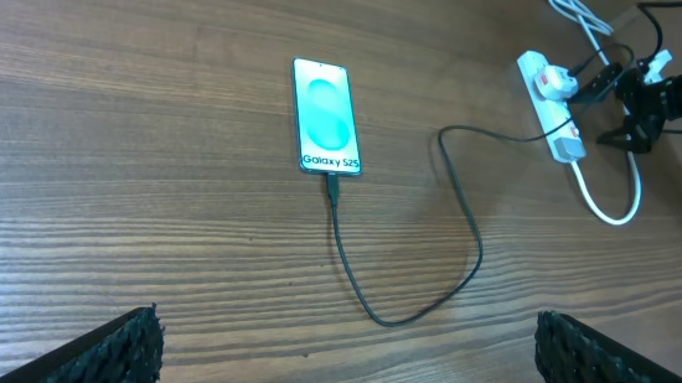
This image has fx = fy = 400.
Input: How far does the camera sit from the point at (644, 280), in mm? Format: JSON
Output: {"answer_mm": 586}
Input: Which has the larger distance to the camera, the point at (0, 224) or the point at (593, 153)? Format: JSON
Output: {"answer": "point at (593, 153)"}
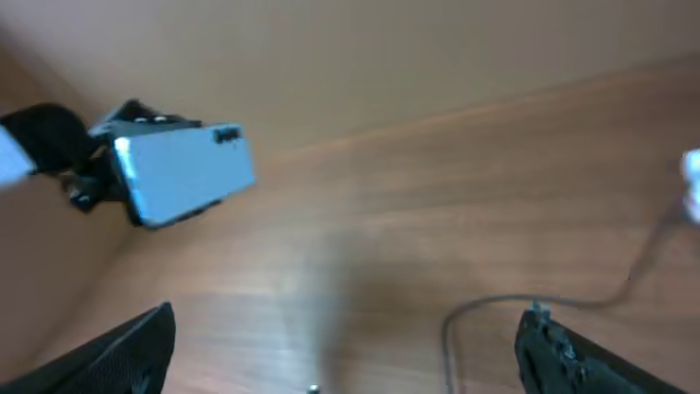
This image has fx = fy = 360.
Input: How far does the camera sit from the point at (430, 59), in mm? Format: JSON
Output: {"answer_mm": 605}
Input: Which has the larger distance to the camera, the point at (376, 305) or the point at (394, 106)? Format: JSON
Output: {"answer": "point at (394, 106)"}
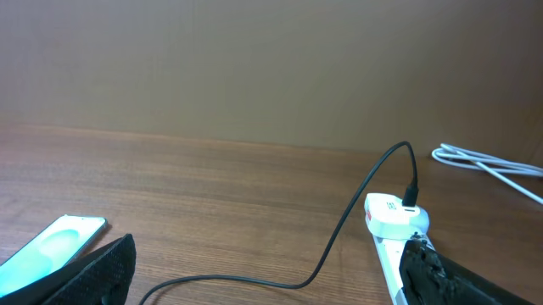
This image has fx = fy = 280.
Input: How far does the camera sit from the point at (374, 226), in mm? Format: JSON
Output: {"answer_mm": 338}
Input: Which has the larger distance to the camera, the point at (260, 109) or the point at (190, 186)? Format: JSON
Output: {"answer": "point at (260, 109)"}
